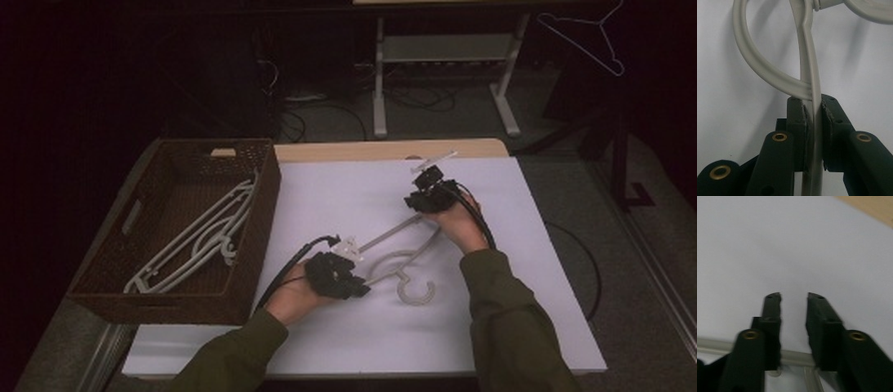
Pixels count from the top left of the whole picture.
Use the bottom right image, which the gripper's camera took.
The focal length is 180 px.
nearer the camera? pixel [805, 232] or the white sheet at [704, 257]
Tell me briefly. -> Looks like the white sheet at [704, 257].
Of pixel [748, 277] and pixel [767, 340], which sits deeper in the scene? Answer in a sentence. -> Pixel [748, 277] is the farther one.
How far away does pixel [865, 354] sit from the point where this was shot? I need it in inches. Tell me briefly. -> Looks like 2.5 inches.
